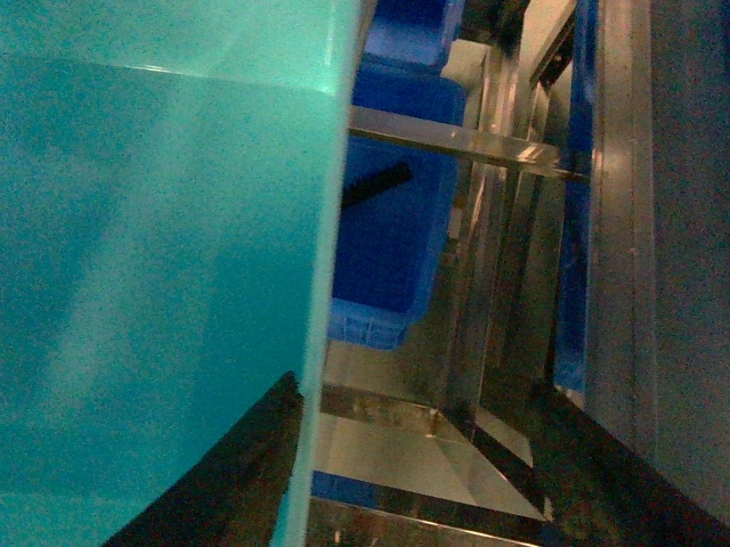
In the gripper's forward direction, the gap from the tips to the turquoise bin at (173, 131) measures 11.7 cm.
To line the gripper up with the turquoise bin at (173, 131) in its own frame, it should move 9.4 cm left and 3.0 cm up.
